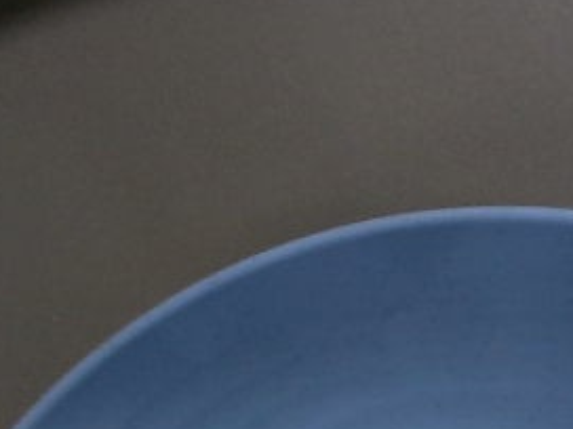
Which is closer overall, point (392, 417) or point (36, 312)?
point (392, 417)

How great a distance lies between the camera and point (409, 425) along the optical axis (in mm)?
185

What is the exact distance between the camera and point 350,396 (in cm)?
18.5

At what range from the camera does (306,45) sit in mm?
212

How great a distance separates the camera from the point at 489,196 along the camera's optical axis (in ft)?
0.640

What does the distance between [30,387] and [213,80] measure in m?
0.076

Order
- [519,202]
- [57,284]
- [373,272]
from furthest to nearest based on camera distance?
[57,284] > [519,202] > [373,272]

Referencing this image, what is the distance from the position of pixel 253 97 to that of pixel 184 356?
6.2cm

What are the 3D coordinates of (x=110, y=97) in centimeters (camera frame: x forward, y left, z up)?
(22.0, 3.8, 2.5)

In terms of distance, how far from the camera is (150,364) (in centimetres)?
17.8

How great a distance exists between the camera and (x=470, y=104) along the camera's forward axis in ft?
0.658

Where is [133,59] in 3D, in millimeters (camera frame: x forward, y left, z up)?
(221, 33, 34)

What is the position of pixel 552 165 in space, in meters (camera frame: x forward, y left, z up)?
(0.193, -0.054, 0.010)

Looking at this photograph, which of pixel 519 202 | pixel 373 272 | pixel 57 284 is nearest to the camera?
pixel 373 272

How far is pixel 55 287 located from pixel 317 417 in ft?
0.215

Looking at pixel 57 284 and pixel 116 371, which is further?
pixel 57 284

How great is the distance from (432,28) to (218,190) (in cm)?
5.7

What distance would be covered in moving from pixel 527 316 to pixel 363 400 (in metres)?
0.036

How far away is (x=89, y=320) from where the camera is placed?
0.210 m

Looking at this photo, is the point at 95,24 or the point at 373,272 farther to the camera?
the point at 95,24

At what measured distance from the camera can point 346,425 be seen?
18.6 cm

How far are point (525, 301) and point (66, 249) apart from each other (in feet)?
0.327

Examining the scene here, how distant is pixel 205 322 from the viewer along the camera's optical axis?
0.177 metres
